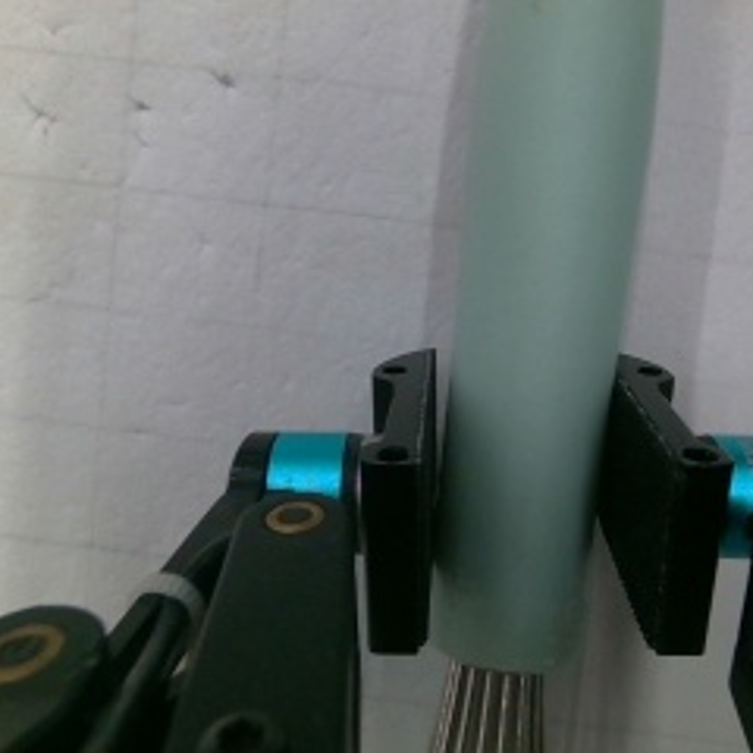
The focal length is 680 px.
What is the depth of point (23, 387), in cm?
11.1
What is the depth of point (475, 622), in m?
0.077
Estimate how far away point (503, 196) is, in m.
0.077
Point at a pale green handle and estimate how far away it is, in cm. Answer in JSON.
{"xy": [572, 51], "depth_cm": 7.5}
